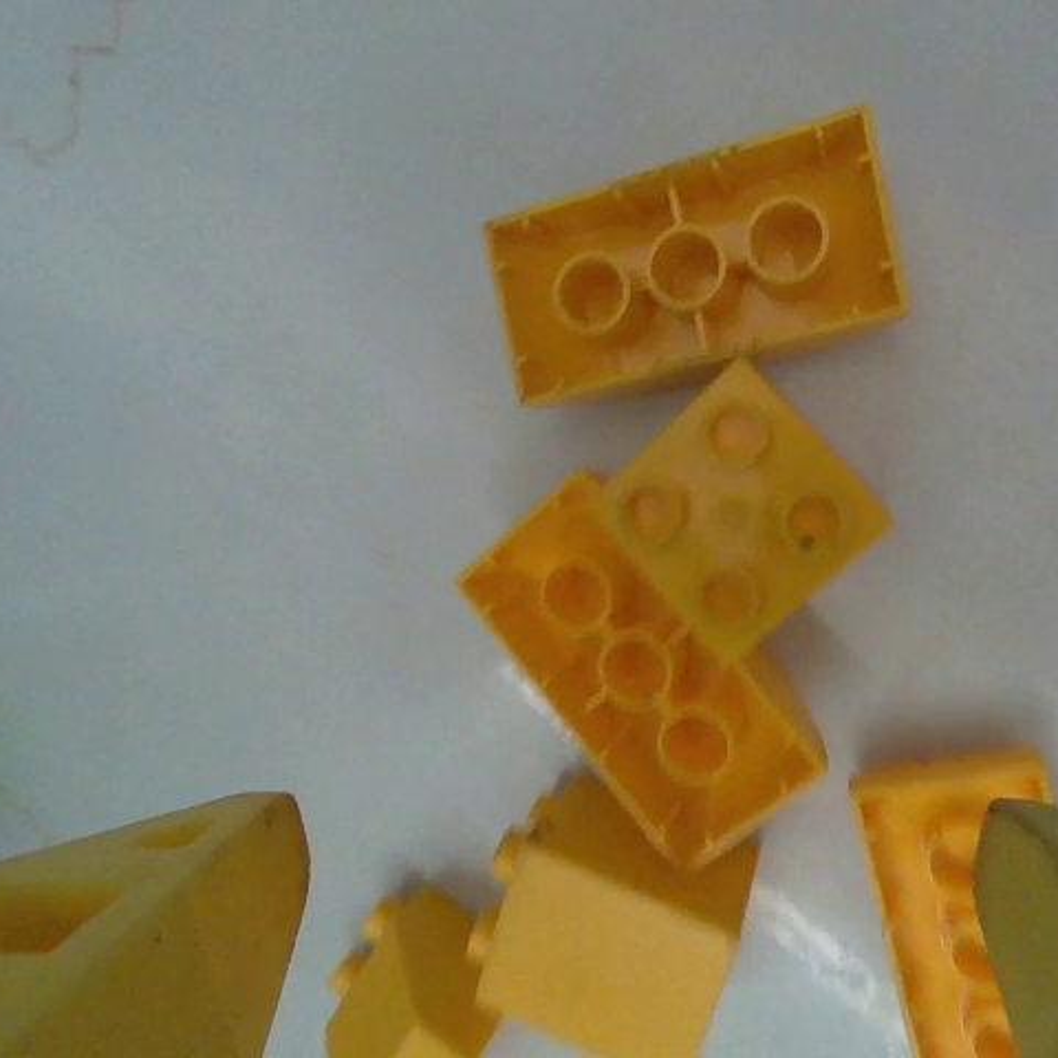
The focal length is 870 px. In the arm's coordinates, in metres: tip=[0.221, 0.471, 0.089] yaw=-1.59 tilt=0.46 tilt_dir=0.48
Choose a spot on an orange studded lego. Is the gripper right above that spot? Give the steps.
Orange studded lego: pixel (706, 743)
Spot straight below the gripper: (713, 714)
Error right in the image: about -0.001 m
Error up in the image: about -0.006 m
Image right, in the arm's axes = (cos(yaw), sin(yaw)) = (cos(-1.59), sin(-1.59)) = (-0.019, -1.000)
Image up, in the arm's axes = (-sin(yaw), cos(yaw)) = (1.000, -0.019)
Move = error right * image right + error up * image up = -0.001 * (-0.019, -1.000) + (-0.006) * (1.000, -0.019) = (-0.006, 0.001) m
New position = tip + move = (0.221, 0.471) + (-0.006, 0.001) = (0.215, 0.472) m
Distance to move = sqrt((-0.006)^2 + 0.001^2) = 0.006 m
Lined up (within 0.02 m)? 0.006 < 0.02, so yes
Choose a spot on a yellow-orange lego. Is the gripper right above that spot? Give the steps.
Yellow-orange lego: pixel (675, 270)
Spot straight below the gripper: (713, 714)
Error right in the image: about -0.006 m
Error up in the image: about 0.072 m
Image right, in the arm's axes = (cos(yaw), sin(yaw)) = (cos(-1.59), sin(-1.59)) = (-0.019, -1.000)
Image up, in the arm's axes = (-sin(yaw), cos(yaw)) = (1.000, -0.019)
Move = error right * image right + error up * image up = -0.006 * (-0.019, -1.000) + 0.072 * (1.000, -0.019) = (0.072, 0.005) m
New position = tip + move = (0.221, 0.471) + (0.072, 0.005) = (0.293, 0.476) m
Distance to move = sqrt(0.072^2 + 0.005^2) = 0.072 m
Lined up (within 0.02 m)? 0.072 >= 0.02, so no
